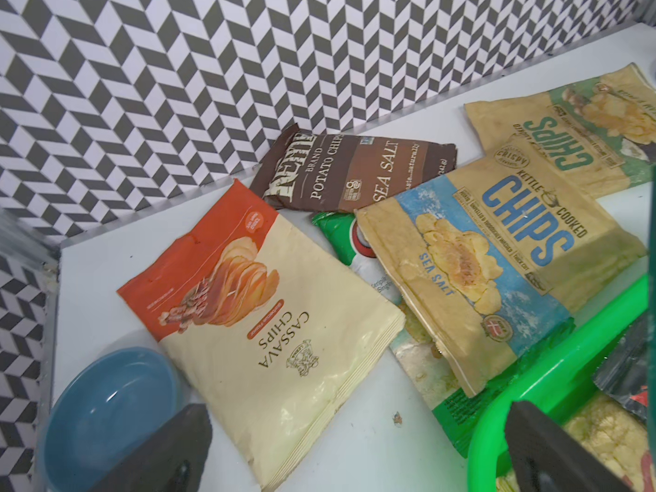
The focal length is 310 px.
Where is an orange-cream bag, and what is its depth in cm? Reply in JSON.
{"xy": [255, 321], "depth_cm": 31.9}
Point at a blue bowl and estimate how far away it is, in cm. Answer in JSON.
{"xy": [111, 405], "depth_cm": 32.2}
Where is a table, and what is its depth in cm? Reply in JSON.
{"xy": [91, 301], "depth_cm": 40.3}
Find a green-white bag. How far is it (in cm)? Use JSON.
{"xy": [341, 236], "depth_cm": 36.9}
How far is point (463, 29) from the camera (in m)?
0.500
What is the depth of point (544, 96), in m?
0.517
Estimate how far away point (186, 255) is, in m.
0.374
